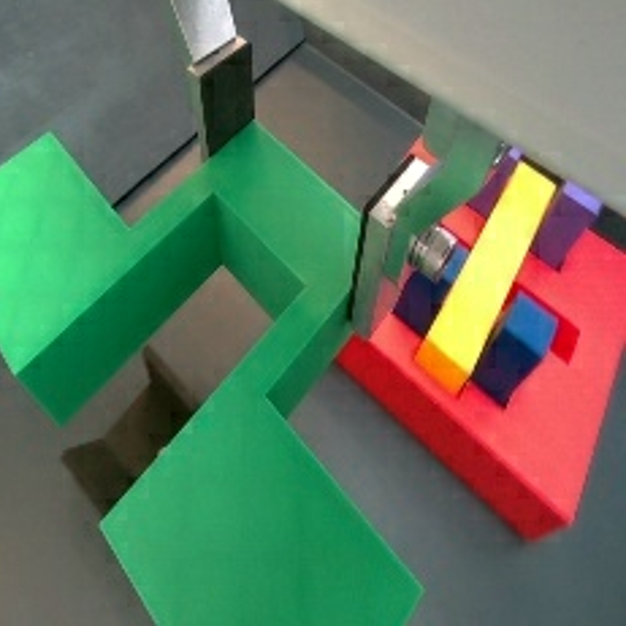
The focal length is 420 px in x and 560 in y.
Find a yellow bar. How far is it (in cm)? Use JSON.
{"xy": [451, 350], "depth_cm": 31.3}
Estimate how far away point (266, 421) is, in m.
0.115
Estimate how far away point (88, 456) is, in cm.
31.6
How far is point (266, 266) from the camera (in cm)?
14.7
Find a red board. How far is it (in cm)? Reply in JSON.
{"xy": [529, 459], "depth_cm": 31.1}
